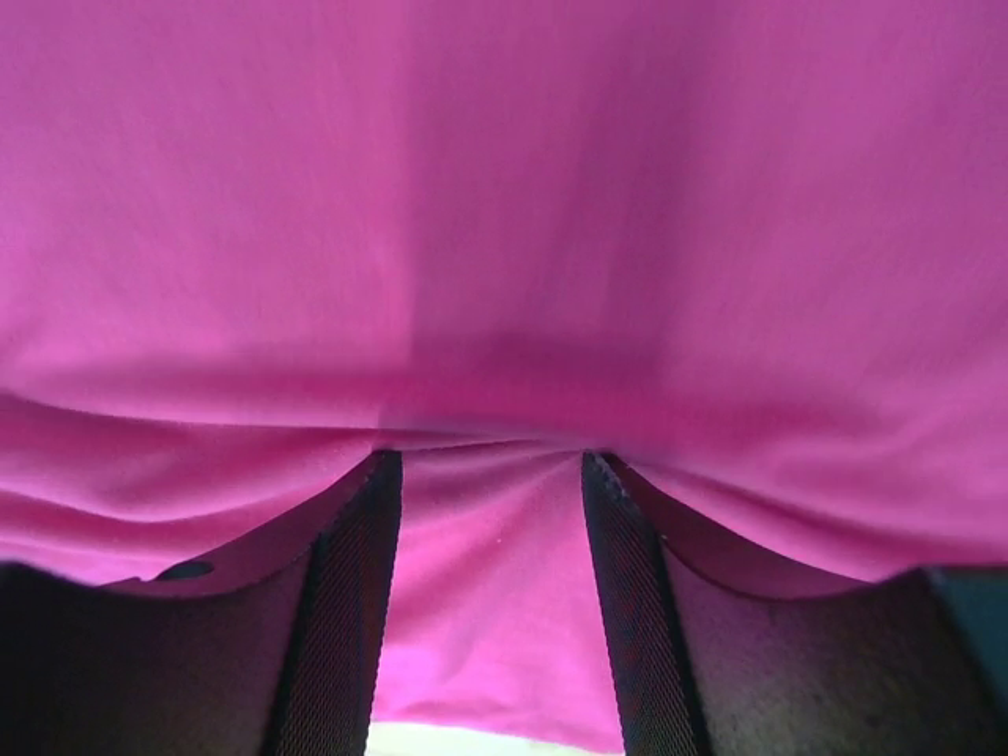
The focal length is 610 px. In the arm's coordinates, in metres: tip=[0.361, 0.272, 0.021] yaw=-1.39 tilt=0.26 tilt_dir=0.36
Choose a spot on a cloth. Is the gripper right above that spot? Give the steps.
Cloth: pixel (492, 240)
Going straight down, the gripper lands at: (492, 458)
Error right in the picture ≈ 0.000 m
Error up in the picture ≈ 0.058 m
Picture right, in the arm's axes = (cos(yaw), sin(yaw)) = (cos(-1.39), sin(-1.39)) = (0.180, -0.984)
Picture up, in the arm's axes = (-sin(yaw), cos(yaw)) = (0.984, 0.180)
Move = error right × picture right + error up × picture up = 0.000 × (0.180, -0.984) + 0.058 × (0.984, 0.180) = (0.057, 0.010) m
New position = tip + move = (0.361, 0.272) + (0.057, 0.010) = (0.418, 0.282) m
Distance to move = √(0.057² + 0.010²) = 0.058 m
Lined up (within 0.02 m)? 0.058 ≥ 0.02, so no
